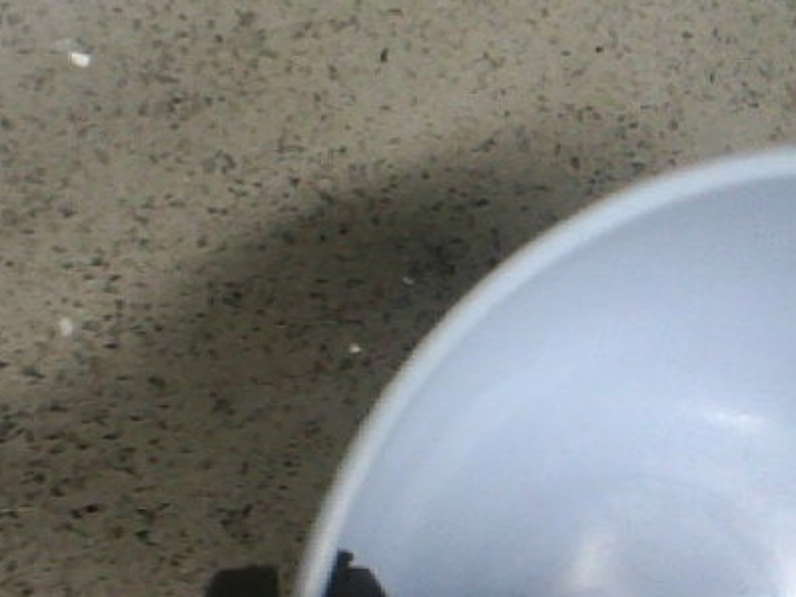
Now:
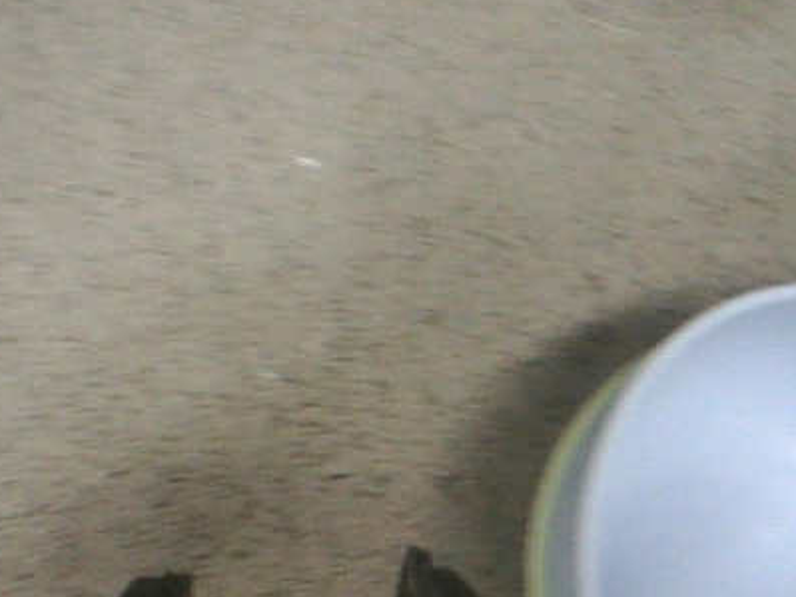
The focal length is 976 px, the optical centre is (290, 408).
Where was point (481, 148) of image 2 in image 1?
[304, 67]
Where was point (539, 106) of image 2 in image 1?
[381, 16]
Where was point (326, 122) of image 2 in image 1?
[91, 5]
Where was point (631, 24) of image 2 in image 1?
out of view
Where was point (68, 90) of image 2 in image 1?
out of view
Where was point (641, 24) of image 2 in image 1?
out of view
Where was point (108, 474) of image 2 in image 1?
out of view
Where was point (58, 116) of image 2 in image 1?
out of view
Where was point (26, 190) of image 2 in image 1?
out of view
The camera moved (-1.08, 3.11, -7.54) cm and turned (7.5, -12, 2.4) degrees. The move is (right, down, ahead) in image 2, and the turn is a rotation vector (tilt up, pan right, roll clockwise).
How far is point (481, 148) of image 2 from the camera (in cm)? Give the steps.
Match in image 1: (304, 67)
Lens distortion: small
Without the rotation = (304, 67) rotated by (-7.5, 12, -2.4) degrees = (496, 194)
Shift in y = 194 - 148 = 46 px
Pixels from centre = 194 - 408 = -214 px
Depth = (focal length * move down - pixels from centre * move ahead) / shift = (976 * 3.11 - (-214) * (-7.54)) / 46 = (3035.36 - 1613.56) / 46 = 1421.8 / 46 = 30.9 cm
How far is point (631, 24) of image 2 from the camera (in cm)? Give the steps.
Match in image 1: out of view, so can't triangulate
Estimated depth ≈ 31.2 cm
